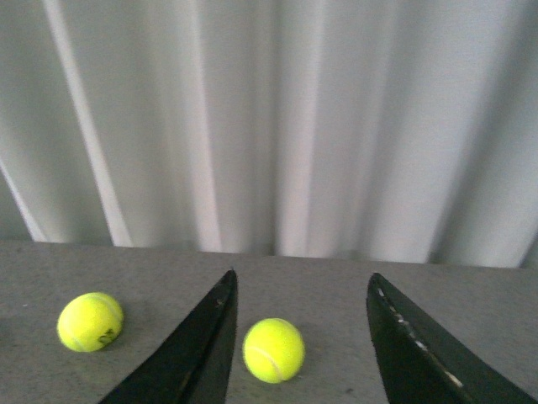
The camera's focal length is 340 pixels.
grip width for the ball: 6.9 centimetres.
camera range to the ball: 35.0 centimetres.
